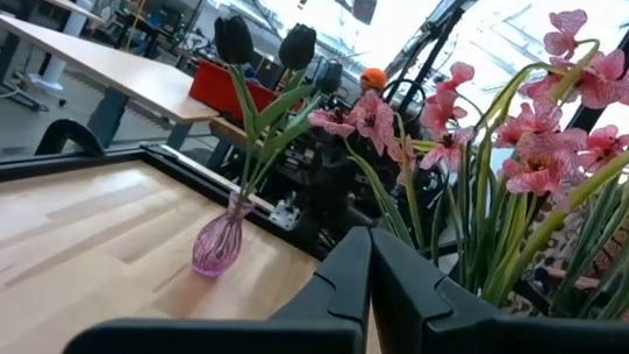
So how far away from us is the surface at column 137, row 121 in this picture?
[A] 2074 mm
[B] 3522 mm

B

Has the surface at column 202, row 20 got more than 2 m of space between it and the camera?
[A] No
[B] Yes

B

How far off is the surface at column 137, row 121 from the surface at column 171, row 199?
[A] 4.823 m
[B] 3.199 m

B

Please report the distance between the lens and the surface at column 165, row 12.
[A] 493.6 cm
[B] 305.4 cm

A

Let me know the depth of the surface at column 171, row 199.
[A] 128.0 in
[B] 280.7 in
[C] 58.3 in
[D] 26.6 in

D

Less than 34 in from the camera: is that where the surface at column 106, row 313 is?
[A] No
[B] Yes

B

